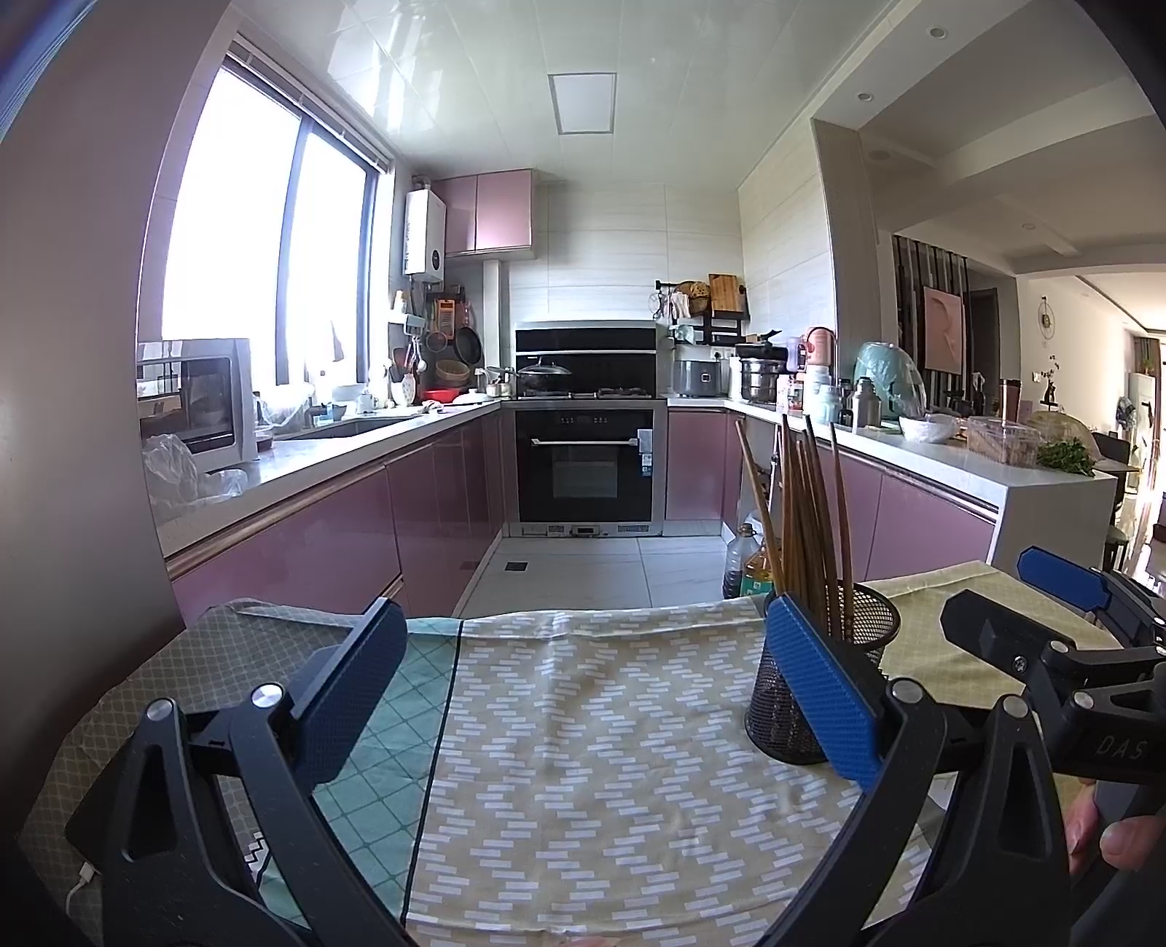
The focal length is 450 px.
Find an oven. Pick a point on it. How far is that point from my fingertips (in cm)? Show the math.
Where the fingertips would meet: pixel (584, 588), depth: about 13.1 cm
Oven: pixel (591, 467), depth: about 245.5 cm
Ahead = object depth - fingertip depth = 245.5 - 13.1 = 232.4 cm
Right of the fingertips: about 3.1 cm
Down from the fingertips: about -5.9 cm
Total distance = sqrt(ahead^2 + right^2 + down^2) = sqrt(232.4^2 + 3.1^2 + (-5.9)^2) = 232.5 cm
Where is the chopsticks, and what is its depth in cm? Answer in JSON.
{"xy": [802, 511], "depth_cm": 26.9}
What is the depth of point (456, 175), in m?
2.319
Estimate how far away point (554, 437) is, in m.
2.415
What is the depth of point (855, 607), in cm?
24.7
